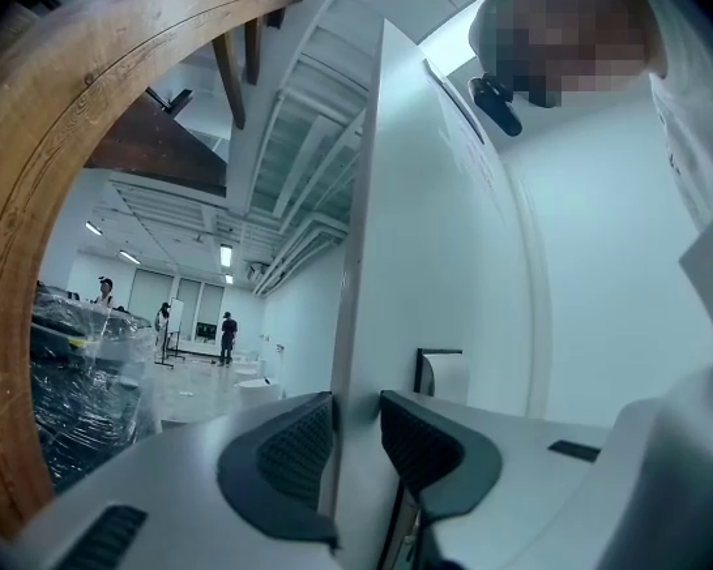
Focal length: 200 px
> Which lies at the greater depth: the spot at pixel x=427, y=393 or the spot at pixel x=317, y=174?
spot at pixel x=317, y=174
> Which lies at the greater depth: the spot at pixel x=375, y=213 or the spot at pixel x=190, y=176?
spot at pixel x=190, y=176
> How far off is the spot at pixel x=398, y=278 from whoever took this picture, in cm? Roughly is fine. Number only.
12
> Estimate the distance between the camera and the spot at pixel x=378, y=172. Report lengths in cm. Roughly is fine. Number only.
13
